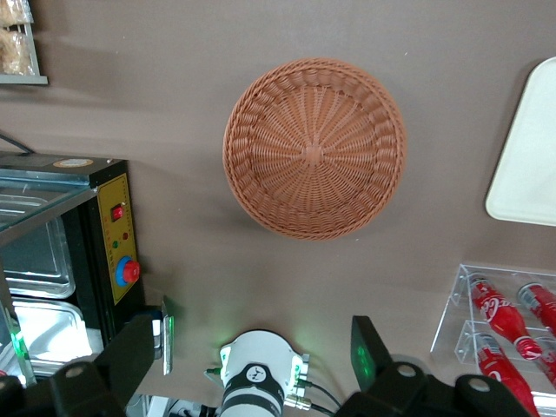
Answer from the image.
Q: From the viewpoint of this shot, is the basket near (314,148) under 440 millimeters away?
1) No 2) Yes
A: 1)
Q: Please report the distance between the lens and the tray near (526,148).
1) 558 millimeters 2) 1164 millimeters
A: 1)
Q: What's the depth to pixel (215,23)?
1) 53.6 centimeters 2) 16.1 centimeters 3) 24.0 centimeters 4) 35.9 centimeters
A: 1)
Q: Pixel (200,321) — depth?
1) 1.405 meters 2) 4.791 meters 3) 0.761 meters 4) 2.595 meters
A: 3)
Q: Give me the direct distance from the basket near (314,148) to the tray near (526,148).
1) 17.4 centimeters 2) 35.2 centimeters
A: 2)
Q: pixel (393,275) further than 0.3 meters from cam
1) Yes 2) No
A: 1)
